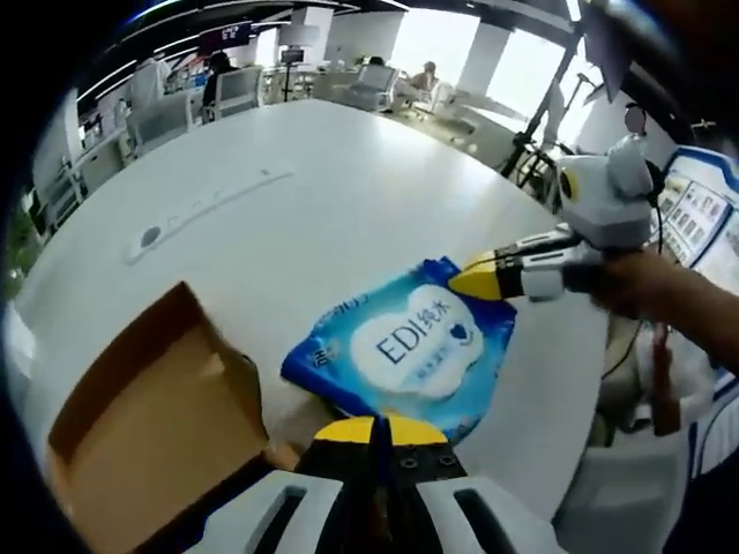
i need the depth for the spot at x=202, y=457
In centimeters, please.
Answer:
12.0 centimeters
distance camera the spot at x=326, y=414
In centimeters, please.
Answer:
16.9 centimeters
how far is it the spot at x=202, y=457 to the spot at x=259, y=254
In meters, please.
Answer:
0.207 meters
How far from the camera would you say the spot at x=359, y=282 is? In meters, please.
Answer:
0.241 meters
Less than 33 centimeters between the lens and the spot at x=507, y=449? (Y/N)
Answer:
Y
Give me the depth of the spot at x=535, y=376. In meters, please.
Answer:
0.219 meters
